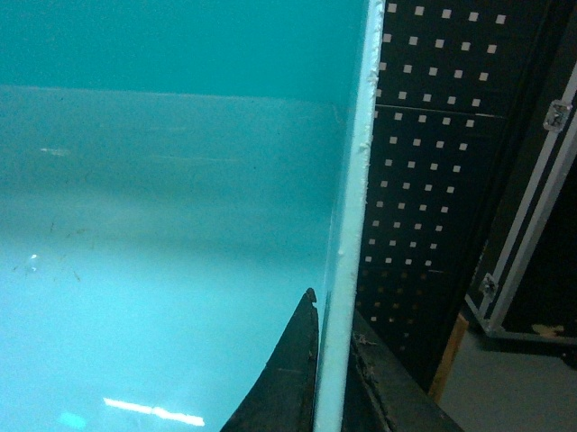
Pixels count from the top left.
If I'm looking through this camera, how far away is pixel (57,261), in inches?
It's 6.8 in away.
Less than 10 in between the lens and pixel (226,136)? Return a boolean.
true
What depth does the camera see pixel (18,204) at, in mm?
183 mm from the camera.
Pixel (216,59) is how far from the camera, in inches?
Estimated at 7.0 in.
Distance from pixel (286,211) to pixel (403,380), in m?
It comes to 0.114 m.
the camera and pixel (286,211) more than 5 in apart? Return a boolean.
true
